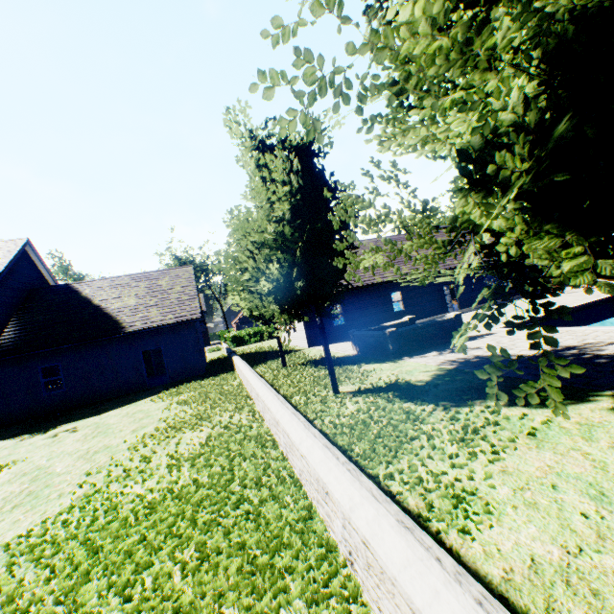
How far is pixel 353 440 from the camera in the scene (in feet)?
17.6

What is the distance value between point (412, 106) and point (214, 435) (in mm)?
7238

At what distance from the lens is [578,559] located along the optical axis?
8.12 ft

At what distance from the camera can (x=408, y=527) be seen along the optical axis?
211 centimetres

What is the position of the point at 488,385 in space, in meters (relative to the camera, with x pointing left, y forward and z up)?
(-1.34, 2.27, -0.58)

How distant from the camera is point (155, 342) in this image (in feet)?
59.6

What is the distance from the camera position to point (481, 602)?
1511mm

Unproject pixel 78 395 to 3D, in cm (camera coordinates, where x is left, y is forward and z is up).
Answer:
(1255, 1684, -487)

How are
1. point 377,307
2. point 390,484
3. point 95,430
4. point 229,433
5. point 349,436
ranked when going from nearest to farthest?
point 390,484 < point 349,436 < point 229,433 < point 95,430 < point 377,307

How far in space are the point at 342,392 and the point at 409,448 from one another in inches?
148

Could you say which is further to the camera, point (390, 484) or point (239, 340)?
point (239, 340)

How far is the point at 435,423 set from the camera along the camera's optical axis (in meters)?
5.45

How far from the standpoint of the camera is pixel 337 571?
2811 millimetres

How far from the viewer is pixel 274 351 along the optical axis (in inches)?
909

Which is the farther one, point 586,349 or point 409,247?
point 586,349

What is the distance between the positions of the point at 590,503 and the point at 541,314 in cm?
1377

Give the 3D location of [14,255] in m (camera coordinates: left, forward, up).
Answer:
(18.02, 18.94, 3.17)

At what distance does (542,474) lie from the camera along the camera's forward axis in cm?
356

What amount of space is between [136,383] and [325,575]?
59.4 feet

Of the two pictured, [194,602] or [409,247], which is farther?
[194,602]

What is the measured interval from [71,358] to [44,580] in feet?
54.7

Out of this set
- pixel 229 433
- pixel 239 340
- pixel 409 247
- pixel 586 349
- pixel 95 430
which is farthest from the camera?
pixel 239 340

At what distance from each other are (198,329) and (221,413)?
14.4 meters
